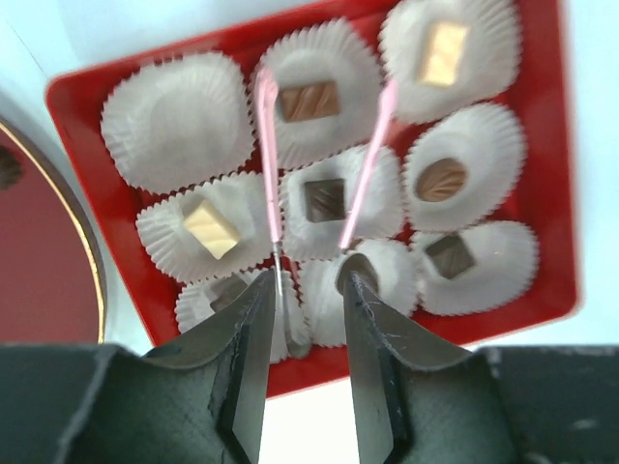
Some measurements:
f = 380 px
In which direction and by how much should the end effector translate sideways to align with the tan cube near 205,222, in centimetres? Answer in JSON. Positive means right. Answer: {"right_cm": -6.5}
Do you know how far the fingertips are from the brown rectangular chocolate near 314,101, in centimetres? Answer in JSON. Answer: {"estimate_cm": 12.1}
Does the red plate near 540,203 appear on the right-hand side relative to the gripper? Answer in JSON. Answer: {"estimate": true}
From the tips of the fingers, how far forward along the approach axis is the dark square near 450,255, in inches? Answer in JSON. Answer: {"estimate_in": 2.8}
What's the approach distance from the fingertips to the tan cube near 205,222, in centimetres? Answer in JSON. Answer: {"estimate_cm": 7.6}
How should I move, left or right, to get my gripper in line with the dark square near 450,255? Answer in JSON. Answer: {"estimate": "right"}
